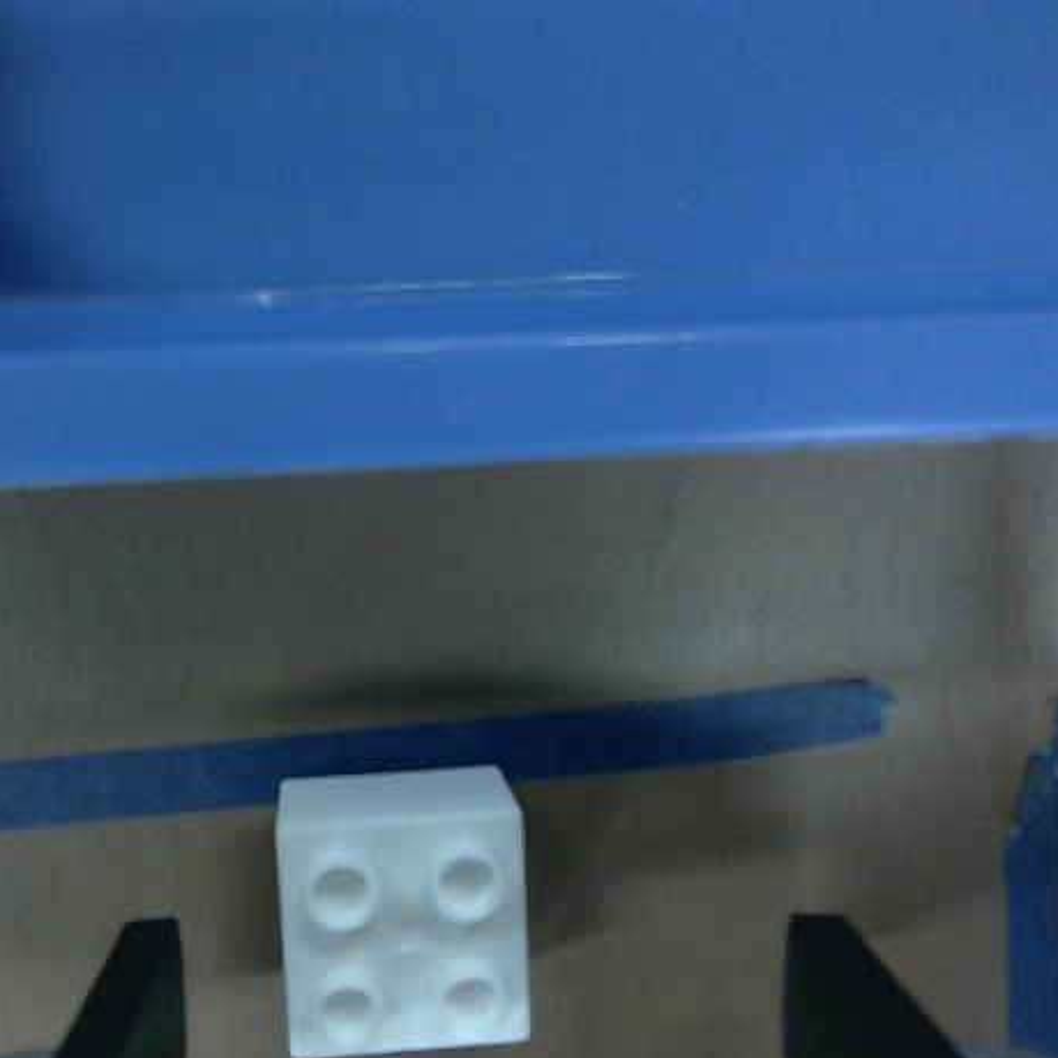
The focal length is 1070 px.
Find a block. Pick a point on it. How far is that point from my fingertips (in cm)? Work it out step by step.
Where the fingertips would meet: pixel (489, 940), depth ~ 16.0 cm
Block: pixel (397, 863), depth ~ 14.3 cm
Ahead = object depth - fingertip depth = 14.3 - 16.0 = -1.7 cm
Right of the fingertips ~ -1.4 cm
Down from the fingertips ~ -1.7 cm
Distance = sqrt(ahead**2 + right**2 + down**2) = sqrt((-1.7)**2 + (-1.4)**2 + (-1.7)**2) = 2.8 cm
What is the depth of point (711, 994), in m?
0.168
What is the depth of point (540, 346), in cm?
12.8
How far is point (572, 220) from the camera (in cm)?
15.4
